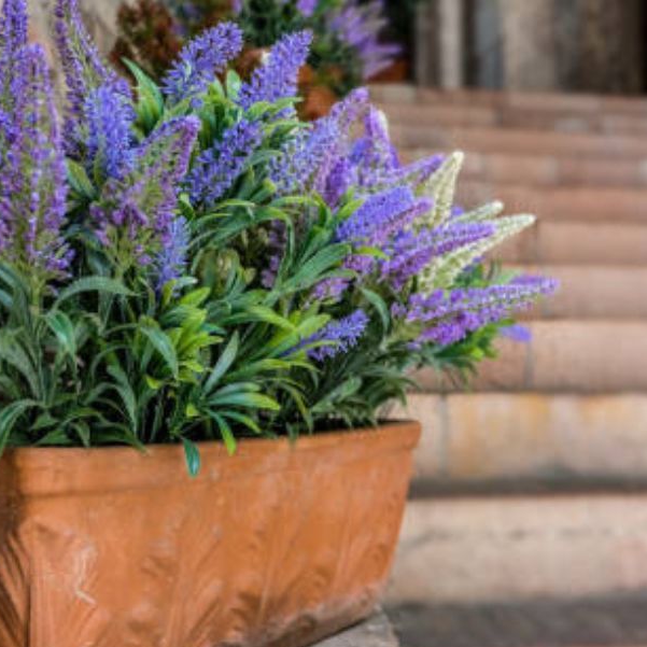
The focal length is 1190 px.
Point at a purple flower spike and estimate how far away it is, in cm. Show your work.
Position in the image: (31, 172)
Edge pixels: (31, 265), (33, 45)
Apparent size = sqrt((33 - 31)**2 + (265 - 45)**2) = 220 px
Real size ~ 15.3 cm
Depth = focal length * real size / apparent size = 1190 * 15.3 / 220 = 82.8 cm
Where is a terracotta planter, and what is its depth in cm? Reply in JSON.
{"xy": [117, 567], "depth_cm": 91.1}
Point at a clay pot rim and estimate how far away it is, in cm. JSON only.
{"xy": [107, 462], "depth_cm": 88.7}
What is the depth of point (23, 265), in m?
0.850
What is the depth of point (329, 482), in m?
1.096
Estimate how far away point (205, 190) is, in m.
0.957
